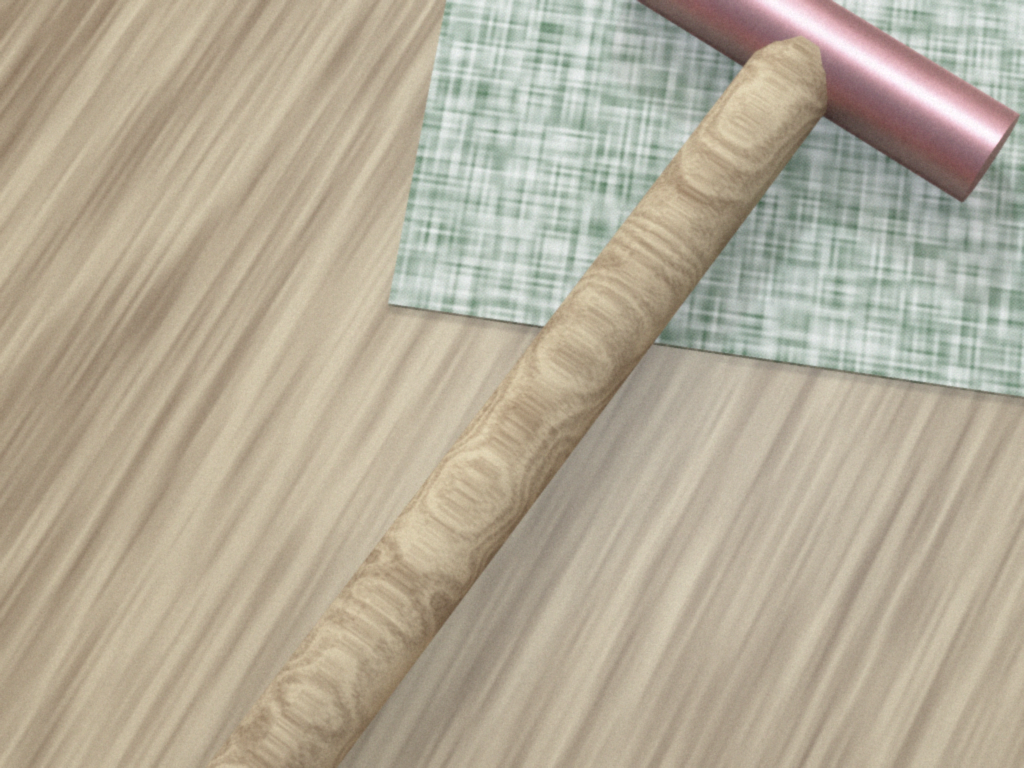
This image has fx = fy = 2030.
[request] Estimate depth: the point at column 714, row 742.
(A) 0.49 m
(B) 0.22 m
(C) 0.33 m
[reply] (A) 0.49 m
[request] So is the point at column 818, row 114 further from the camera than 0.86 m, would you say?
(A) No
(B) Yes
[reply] (A) No
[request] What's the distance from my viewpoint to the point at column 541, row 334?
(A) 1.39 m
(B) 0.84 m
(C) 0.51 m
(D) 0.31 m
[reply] (C) 0.51 m
